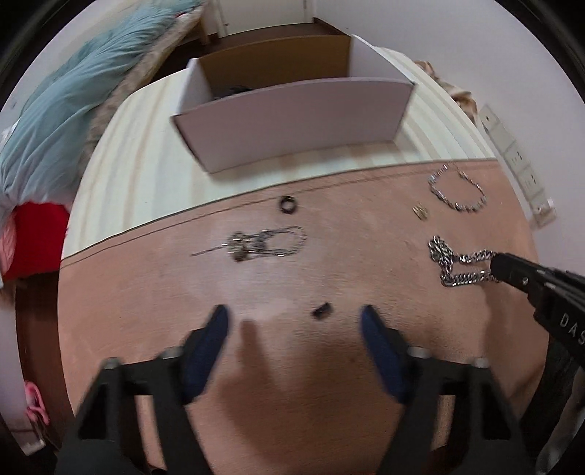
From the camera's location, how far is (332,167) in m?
0.177

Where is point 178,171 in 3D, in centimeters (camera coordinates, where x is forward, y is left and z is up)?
(18.8, 11.2, 7.4)

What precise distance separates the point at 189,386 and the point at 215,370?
0.077m

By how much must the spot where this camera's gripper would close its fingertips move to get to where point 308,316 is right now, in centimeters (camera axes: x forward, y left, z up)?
(1.0, -1.0, -0.9)

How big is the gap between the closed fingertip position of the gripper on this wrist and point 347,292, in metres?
0.038

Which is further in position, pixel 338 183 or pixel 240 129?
pixel 338 183

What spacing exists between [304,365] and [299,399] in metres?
0.024

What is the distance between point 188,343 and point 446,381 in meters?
0.101

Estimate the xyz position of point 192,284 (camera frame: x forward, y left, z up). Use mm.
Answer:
(151, 75, -27)

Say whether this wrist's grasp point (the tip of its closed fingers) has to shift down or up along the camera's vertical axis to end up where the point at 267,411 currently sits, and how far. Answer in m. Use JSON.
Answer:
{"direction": "down", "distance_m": 0.074}

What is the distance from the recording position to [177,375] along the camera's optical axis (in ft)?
0.212

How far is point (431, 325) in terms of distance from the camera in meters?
0.131

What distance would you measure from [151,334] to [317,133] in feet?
0.680

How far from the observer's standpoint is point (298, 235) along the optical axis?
6.25 inches

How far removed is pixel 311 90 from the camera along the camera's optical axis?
12.2cm

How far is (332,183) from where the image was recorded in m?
0.171

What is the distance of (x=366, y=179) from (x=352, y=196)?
0.022m

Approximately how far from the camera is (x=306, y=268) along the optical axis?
0.494 feet

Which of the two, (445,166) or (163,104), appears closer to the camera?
(445,166)

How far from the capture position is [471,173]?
0.565 feet

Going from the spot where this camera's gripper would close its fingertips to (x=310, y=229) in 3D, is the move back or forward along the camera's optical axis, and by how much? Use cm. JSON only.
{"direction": "forward", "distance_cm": 2.9}

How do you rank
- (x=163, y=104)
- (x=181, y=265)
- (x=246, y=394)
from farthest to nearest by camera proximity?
(x=163, y=104) → (x=181, y=265) → (x=246, y=394)

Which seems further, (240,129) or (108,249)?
(108,249)

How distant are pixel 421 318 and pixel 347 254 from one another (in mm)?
71

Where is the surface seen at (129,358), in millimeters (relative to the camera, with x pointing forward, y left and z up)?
(132, 136, -92)

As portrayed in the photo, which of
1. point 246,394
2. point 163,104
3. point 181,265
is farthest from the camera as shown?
point 163,104

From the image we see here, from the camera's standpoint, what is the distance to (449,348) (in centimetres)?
12.4
